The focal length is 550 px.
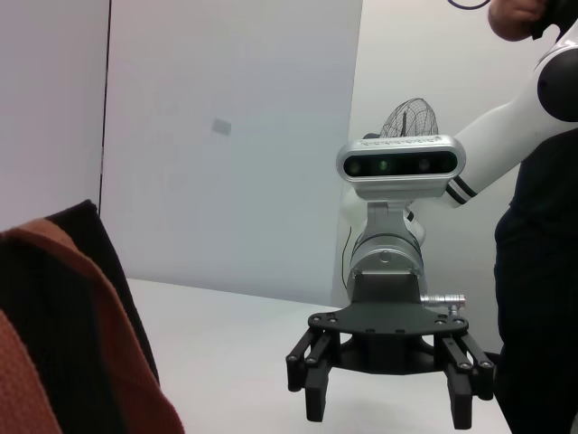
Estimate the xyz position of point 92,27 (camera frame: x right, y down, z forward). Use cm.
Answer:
(-28.9, -29.1, 84.3)

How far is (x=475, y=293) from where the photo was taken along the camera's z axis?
2.054m

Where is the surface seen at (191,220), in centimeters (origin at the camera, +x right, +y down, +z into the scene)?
(-15.1, 0.1, 90.3)

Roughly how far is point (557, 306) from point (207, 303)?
2.005 ft

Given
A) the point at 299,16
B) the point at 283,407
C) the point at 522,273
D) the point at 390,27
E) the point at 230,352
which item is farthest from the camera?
the point at 390,27

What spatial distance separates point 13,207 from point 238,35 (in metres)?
0.408

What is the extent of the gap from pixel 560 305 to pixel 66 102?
0.870 m

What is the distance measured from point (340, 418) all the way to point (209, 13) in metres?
0.638

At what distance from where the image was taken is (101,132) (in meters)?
0.911

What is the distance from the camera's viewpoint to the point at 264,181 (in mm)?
870

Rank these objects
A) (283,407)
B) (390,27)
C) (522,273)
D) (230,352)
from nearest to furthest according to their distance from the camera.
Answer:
(283,407) → (230,352) → (522,273) → (390,27)

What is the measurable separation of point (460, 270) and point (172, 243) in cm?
141.4

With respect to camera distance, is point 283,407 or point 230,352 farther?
point 230,352

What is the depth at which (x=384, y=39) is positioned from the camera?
202.3 cm

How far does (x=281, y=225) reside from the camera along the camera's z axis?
2.863ft

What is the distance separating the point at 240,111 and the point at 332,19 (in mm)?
194

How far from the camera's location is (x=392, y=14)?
79.12 inches

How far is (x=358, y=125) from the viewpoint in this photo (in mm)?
2093

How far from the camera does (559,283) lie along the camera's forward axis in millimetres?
961

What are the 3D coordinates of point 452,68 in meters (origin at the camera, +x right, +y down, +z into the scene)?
(0.607, -0.544, 1.992)

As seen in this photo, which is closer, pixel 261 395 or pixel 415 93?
pixel 261 395

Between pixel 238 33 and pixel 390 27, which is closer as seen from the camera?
pixel 238 33

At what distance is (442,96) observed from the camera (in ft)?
6.619
